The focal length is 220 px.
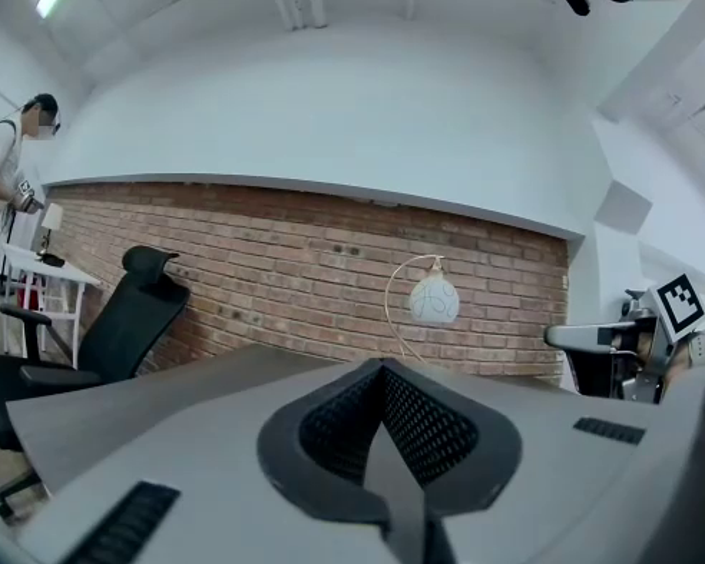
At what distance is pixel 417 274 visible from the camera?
874 mm

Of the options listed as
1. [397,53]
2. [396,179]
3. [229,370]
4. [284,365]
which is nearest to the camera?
[229,370]

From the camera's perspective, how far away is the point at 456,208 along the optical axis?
781 mm

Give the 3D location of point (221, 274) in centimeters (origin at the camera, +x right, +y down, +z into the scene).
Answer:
(-61.1, -2.3, 95.0)

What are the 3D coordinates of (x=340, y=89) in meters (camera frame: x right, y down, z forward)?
(-0.091, -0.971, 0.846)

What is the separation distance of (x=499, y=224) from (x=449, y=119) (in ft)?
1.859

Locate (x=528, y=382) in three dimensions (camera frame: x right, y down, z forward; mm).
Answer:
(684, 437, 683)

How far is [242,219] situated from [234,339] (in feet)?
1.807

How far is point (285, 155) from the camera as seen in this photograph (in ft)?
2.722

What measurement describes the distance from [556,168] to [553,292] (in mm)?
646

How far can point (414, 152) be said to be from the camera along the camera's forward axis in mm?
780

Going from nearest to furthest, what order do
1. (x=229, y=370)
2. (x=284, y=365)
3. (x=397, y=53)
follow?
1. (x=229, y=370)
2. (x=284, y=365)
3. (x=397, y=53)

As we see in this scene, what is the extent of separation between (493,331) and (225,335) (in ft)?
3.840

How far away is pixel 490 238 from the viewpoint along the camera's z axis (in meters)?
0.854

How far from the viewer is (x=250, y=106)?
883mm

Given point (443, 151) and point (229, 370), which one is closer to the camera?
point (229, 370)

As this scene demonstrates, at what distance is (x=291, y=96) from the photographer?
865mm

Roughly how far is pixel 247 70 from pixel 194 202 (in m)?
0.904

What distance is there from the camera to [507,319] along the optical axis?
0.818m

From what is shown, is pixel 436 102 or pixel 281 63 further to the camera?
pixel 281 63

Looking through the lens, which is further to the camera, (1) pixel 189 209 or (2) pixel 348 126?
(1) pixel 189 209

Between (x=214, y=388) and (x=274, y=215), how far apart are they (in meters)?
0.748

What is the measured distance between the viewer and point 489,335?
2.695 feet
